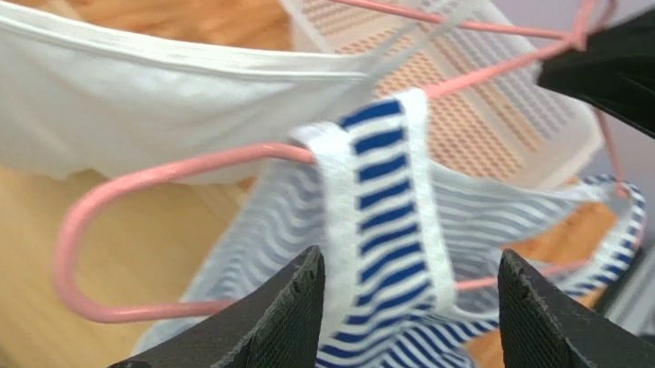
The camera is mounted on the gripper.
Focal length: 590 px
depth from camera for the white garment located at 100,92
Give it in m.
Roughly 0.30 m.

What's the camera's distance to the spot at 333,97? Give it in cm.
I'd say 33 cm.

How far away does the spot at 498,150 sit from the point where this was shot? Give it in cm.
Depth: 73 cm.

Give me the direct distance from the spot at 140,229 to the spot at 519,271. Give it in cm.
47 cm or so.

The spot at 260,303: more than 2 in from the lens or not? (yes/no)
Yes.

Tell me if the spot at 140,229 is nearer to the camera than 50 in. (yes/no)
Yes.

